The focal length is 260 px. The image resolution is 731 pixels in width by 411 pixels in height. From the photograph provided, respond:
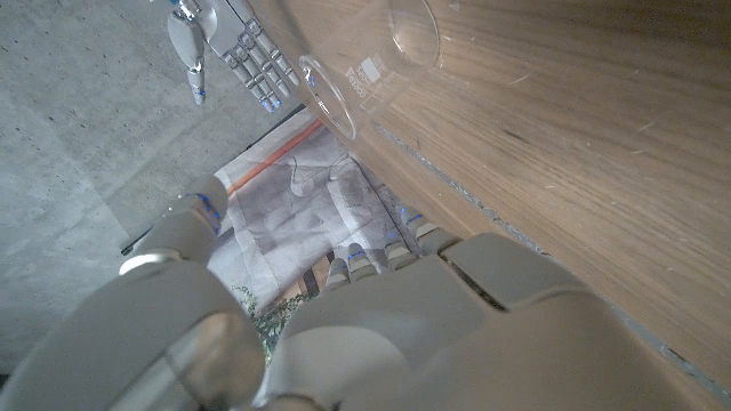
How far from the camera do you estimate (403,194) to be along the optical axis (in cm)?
60.4

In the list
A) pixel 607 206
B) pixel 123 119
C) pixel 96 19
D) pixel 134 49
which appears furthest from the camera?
pixel 123 119

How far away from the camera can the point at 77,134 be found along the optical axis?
0.73 metres

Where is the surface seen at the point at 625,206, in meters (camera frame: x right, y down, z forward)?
(0.171, -0.003, 0.165)

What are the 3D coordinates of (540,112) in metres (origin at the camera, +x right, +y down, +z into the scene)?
(0.122, -0.061, 0.172)

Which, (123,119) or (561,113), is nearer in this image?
(561,113)

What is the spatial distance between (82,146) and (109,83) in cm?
19.7

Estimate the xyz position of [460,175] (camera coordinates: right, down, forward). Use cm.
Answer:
(12.6, -4.2, 32.0)

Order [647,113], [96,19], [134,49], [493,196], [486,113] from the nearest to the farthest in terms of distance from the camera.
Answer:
[647,113] → [486,113] → [493,196] → [96,19] → [134,49]

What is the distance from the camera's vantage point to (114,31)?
0.66 m

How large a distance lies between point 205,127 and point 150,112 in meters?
0.15

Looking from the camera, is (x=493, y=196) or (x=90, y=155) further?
(x=90, y=155)

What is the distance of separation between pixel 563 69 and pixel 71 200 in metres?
1.22

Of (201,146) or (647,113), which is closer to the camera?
(647,113)

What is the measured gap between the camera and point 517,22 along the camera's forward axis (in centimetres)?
14.7

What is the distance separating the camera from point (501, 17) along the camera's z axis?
153 mm

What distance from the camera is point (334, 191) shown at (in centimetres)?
75.1

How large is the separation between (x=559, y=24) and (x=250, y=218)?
81.5 centimetres

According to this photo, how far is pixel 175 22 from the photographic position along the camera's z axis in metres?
0.36

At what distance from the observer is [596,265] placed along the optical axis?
22.2cm

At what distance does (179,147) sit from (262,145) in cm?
27.3

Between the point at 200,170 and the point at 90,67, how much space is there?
0.37 meters

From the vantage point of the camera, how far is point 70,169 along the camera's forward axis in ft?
2.51
